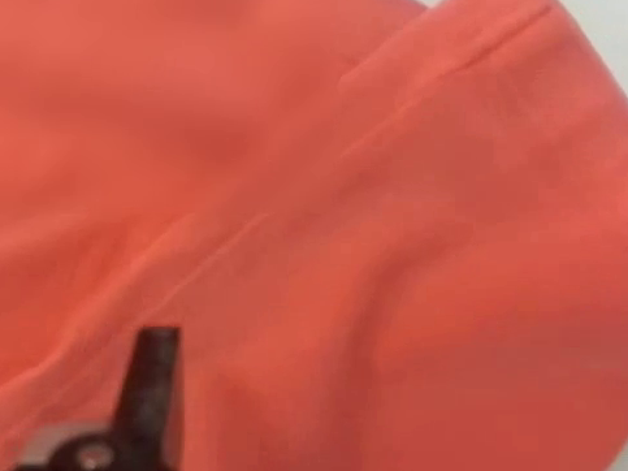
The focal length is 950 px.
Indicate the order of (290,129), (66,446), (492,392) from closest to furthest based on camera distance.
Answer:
(66,446), (290,129), (492,392)

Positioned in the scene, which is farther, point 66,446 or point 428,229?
point 428,229

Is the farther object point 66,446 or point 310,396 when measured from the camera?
point 310,396

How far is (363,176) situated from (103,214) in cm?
5.1

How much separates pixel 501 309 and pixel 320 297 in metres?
0.04

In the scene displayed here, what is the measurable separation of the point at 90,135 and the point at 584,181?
0.09 metres

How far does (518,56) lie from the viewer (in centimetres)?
17.5

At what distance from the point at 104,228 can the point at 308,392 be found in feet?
0.17

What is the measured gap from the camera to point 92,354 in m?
0.18

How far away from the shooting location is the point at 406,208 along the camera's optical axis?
184 millimetres

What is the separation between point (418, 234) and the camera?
0.611 ft

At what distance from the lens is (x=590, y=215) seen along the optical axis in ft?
0.61

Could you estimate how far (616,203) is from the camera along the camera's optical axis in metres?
0.18

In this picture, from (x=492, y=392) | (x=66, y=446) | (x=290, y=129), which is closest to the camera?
(x=66, y=446)

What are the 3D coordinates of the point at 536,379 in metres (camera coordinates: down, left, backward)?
(0.030, -0.045, -0.200)

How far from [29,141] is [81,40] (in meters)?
0.02

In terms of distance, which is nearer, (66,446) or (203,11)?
(66,446)

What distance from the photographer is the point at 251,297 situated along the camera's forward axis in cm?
18.6

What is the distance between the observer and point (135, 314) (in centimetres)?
18.1

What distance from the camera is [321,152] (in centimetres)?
17.9

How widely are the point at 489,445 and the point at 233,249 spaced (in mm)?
70

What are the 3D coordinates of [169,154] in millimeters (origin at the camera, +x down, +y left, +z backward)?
(-16, 28, -183)

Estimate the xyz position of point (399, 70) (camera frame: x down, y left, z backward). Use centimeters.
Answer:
(-3.0, -1.5, -17.6)
